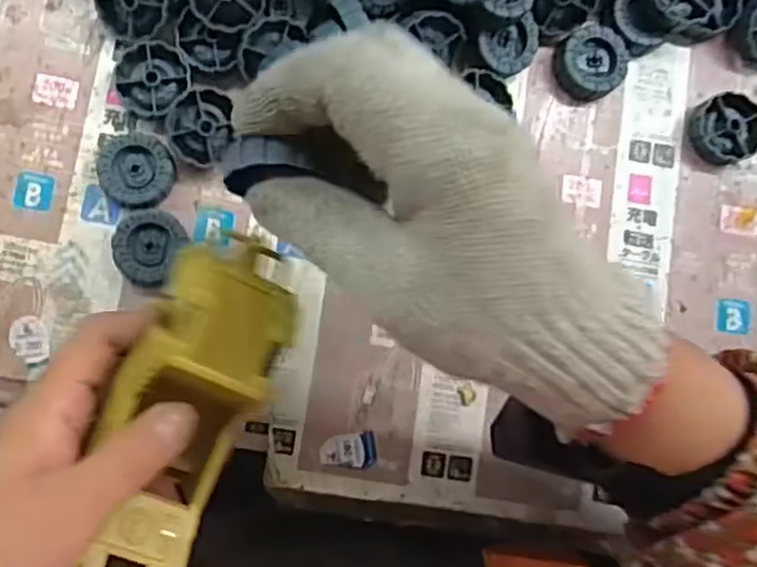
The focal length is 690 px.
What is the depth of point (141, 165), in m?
0.354
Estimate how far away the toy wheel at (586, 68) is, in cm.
38.4
